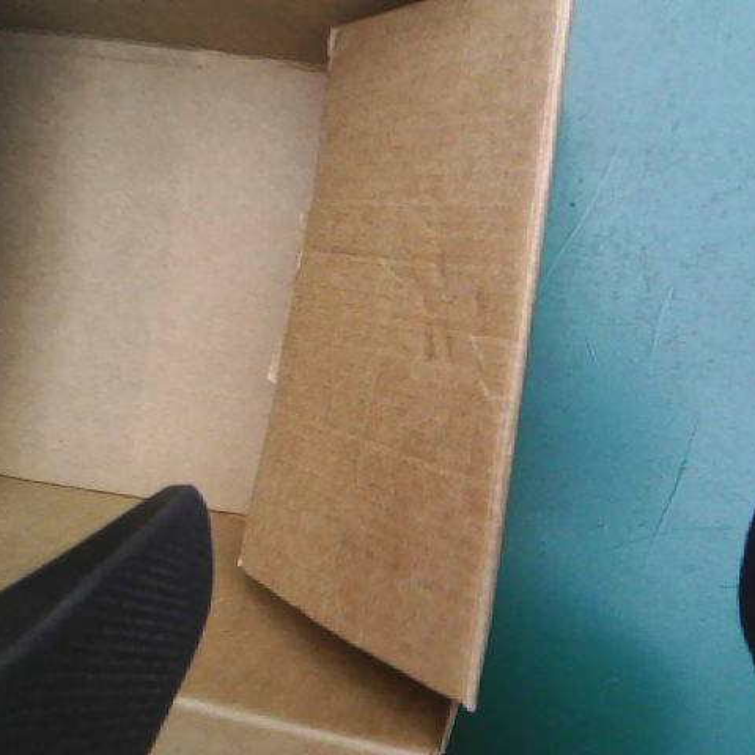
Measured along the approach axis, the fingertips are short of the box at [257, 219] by 19.6cm.
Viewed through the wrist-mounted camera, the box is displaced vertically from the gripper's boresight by 1.0cm up.
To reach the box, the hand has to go left.
